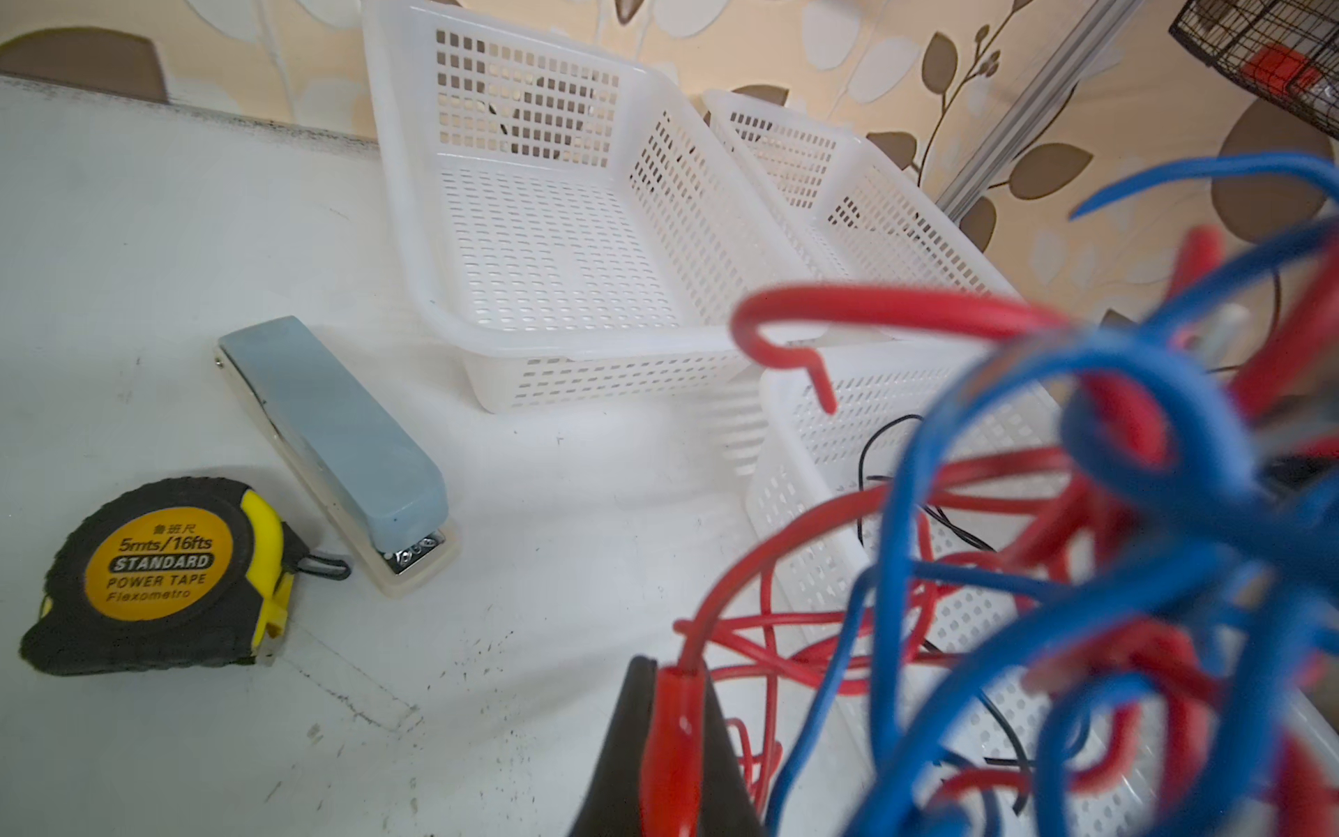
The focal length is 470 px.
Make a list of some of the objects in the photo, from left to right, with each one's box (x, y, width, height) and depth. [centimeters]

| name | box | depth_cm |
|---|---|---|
| black yellow tape measure | [20, 477, 329, 197] | 18.1 |
| white plastic basket | [364, 0, 452, 412] | 44.5 |
| white plastic basket | [704, 91, 313, 206] | 62.2 |

